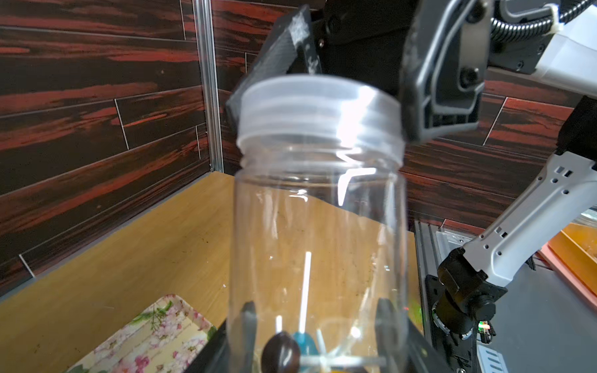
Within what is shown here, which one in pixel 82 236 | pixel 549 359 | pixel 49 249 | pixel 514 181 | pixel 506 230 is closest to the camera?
pixel 506 230

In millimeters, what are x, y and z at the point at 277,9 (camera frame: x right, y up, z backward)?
(-53, 427, -576)

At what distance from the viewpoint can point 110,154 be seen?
1.707 feet

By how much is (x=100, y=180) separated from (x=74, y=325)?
269 mm

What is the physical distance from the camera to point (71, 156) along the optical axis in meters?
0.457

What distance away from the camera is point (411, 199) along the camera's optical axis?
0.661 meters

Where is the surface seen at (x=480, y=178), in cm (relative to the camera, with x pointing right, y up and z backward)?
(49.0, 2.1, -57.4)

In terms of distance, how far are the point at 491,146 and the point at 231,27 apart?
0.752 metres

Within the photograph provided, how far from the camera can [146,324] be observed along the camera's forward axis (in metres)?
0.382

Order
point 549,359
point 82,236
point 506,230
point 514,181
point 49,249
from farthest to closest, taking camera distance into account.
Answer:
point 514,181 > point 82,236 > point 49,249 > point 549,359 > point 506,230

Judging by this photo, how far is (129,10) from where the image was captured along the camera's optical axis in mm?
484

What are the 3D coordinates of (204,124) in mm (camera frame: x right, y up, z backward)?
(-310, 195, -765)

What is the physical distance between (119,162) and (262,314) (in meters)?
0.632

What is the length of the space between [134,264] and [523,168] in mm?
923

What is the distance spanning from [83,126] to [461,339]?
2.641 ft

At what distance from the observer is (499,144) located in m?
0.528

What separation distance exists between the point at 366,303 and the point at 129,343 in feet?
1.481

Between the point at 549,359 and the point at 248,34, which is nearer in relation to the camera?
the point at 549,359

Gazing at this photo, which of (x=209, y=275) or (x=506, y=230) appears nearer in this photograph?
(x=506, y=230)

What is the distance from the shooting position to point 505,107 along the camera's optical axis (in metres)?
0.495

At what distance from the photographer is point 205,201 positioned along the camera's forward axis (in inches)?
26.23

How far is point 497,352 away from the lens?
0.382 metres

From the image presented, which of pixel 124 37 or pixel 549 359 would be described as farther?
pixel 124 37
